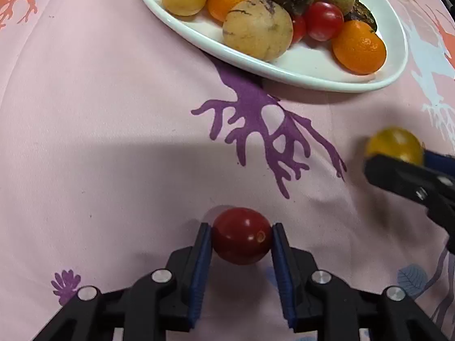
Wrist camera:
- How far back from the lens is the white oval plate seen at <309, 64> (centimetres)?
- 16.9 cm or so.
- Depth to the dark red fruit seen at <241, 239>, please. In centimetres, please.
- I'd say 10.9 cm.
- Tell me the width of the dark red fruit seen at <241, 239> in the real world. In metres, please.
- Maybe 0.028 m.
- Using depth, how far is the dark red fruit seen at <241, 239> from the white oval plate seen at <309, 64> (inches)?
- About 5.2 in.
